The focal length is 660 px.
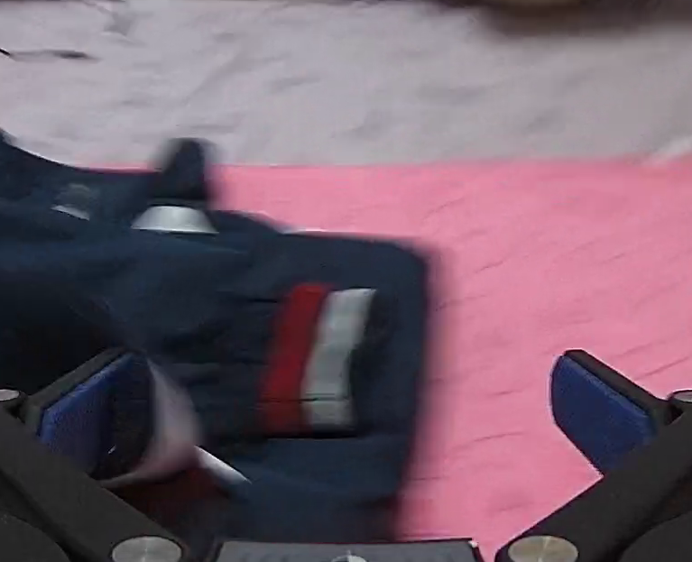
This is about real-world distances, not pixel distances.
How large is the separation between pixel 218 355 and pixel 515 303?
0.557 feet

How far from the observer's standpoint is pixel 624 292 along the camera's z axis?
0.373 meters

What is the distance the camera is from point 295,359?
0.971ft

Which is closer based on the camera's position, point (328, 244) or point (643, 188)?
point (328, 244)

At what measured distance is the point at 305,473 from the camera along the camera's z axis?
0.811 feet

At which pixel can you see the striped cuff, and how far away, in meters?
[318,352], 0.297 meters

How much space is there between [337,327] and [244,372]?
0.046 meters

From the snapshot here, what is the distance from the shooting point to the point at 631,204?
1.474ft

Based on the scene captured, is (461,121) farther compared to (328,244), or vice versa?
(461,121)

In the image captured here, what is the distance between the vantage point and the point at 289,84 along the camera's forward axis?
2.113 ft

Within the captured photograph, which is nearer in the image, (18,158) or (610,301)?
(610,301)

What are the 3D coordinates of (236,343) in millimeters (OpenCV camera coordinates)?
(-51, 30, 313)

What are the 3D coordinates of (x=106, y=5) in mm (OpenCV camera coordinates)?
(-350, -390, 876)

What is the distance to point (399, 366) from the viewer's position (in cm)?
29.4

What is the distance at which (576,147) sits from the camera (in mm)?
530

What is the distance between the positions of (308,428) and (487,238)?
21.1 centimetres

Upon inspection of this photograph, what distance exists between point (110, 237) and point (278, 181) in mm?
159

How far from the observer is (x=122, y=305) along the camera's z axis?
0.328m
